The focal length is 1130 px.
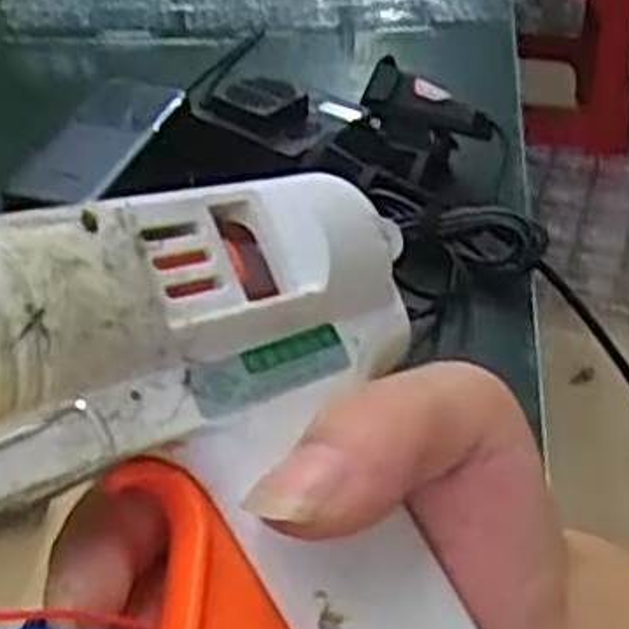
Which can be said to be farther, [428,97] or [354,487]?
[428,97]

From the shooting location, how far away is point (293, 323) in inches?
8.95

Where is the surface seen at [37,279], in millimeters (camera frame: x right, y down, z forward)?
(-44, -5, 180)

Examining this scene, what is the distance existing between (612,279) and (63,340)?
1712 millimetres

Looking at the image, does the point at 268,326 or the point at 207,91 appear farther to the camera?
the point at 207,91

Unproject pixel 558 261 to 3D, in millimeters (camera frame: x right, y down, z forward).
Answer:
(392, -84, 1821)

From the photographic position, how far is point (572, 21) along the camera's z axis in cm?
221.4

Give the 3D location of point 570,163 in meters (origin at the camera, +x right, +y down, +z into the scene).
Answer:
(0.444, -0.261, 1.972)

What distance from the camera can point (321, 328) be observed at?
0.765 feet

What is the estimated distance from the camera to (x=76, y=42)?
30.45 inches

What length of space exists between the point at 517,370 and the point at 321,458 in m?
0.343

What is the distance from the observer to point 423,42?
81.1cm

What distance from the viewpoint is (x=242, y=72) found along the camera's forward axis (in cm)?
64.7

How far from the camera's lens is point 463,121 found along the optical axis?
0.655 meters

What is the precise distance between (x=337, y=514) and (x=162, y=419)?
1.38 inches

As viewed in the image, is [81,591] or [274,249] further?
[274,249]

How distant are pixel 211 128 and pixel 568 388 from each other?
1175 millimetres

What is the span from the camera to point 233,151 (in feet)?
1.979

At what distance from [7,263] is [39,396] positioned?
0.022 metres

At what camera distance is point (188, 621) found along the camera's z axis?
0.196 metres

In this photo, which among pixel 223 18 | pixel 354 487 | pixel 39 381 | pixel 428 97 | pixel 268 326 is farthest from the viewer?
pixel 223 18

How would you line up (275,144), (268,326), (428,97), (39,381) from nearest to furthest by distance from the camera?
(39,381) → (268,326) → (275,144) → (428,97)

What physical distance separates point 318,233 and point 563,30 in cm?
209.2
